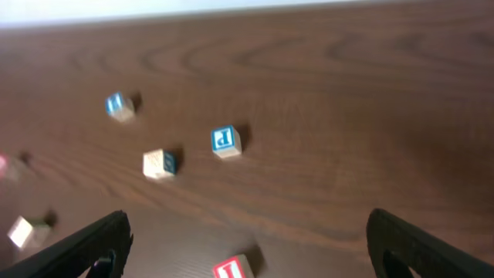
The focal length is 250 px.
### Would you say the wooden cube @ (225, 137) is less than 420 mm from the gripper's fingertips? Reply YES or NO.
YES.

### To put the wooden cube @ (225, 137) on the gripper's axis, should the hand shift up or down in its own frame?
Down.

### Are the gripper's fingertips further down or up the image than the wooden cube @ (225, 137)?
Down.

